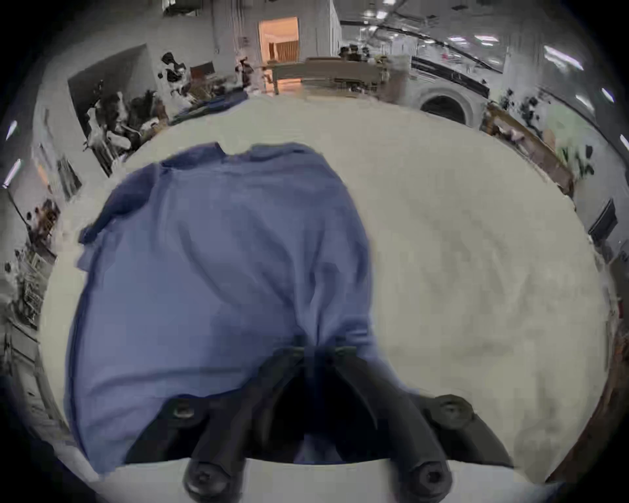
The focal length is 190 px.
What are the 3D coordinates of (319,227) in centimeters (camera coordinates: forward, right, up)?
(15.9, 0.4, 2.1)

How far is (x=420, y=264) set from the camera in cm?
14.7

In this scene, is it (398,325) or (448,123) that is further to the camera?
(448,123)

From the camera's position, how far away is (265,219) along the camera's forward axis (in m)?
0.163

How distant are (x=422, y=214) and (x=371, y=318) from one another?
0.428 feet

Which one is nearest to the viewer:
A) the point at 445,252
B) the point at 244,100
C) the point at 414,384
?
the point at 414,384

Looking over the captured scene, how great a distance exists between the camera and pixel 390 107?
19.83 inches

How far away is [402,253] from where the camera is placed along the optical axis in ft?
0.503

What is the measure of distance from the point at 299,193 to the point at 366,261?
0.092m

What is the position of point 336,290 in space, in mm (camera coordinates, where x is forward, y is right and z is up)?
(131, 15, -27)

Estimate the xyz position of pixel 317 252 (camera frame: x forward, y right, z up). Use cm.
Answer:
(14.8, 0.2, -0.1)

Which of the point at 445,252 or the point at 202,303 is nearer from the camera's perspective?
the point at 202,303

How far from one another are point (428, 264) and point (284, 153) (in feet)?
0.665

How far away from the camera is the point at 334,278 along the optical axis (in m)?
0.136

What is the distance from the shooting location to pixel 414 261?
149 millimetres

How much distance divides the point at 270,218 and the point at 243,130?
30.6 cm

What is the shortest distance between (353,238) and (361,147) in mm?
196

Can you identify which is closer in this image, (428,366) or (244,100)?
(428,366)

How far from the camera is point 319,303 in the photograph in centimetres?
12.6

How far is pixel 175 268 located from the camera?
0.139 m

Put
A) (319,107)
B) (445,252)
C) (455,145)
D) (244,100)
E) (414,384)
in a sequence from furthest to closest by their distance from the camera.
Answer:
1. (244,100)
2. (319,107)
3. (455,145)
4. (445,252)
5. (414,384)

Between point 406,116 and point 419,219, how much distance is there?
0.495 m

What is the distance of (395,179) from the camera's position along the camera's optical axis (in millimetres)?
216
